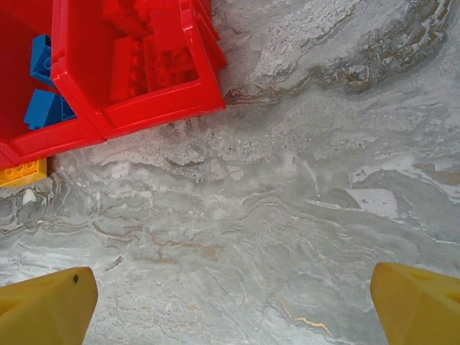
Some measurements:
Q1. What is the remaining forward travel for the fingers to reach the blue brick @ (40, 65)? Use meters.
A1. 0.244

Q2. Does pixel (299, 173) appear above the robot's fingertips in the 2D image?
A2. yes

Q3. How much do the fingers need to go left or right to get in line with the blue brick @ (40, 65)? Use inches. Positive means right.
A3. -7.9

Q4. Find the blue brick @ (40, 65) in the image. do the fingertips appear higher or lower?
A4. lower

